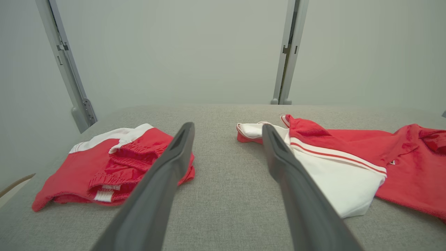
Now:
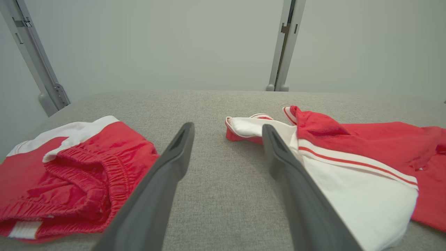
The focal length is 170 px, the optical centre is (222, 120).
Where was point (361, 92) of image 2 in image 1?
[361, 104]
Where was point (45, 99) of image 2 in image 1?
[76, 112]
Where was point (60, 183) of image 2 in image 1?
[123, 167]
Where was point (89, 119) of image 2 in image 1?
[128, 126]
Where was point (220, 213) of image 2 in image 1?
[235, 190]
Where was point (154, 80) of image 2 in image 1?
[170, 95]
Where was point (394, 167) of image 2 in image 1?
[366, 160]
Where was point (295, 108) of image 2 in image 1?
[289, 116]
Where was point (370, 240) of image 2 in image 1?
[341, 206]
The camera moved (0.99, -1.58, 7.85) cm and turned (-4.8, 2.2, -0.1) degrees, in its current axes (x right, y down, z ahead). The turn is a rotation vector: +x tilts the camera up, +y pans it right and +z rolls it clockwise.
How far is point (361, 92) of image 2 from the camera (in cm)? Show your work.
Match in image 1: (361, 104)
Lens distortion: small
With the camera's turn undone = (361, 104) rotated by (4.8, -2.2, 0.1) degrees = (352, 90)
Parallax in x = 352 - 361 = -9 px, too small to triangulate
Depth by eye ≈ 83.7 cm
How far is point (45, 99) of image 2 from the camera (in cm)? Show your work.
Match in image 1: (76, 112)
Lens distortion: too large to triangulate
Depth by eye ≈ 62.5 cm
